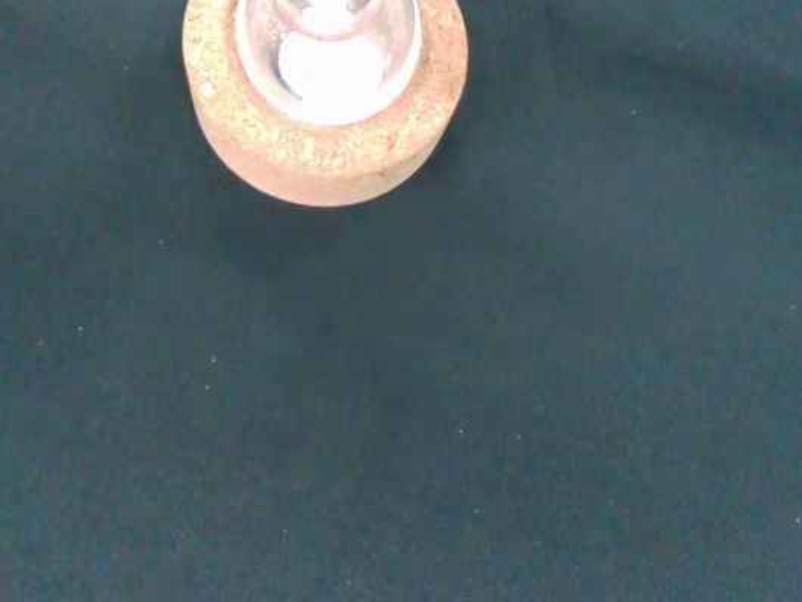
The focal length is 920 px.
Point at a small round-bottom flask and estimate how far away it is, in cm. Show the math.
Pixel: (329, 20)
Opposite edges: (241, 0), (415, 0)
Apparent size = 415 - 241 = 174 px
True size ≈ 4.6 cm
Distance from the camera = focal length · true size / apparent size = 920 · 4.6 / 174 = 24.3 cm
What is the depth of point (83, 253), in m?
0.261
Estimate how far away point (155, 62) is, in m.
0.277
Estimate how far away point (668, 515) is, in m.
0.266
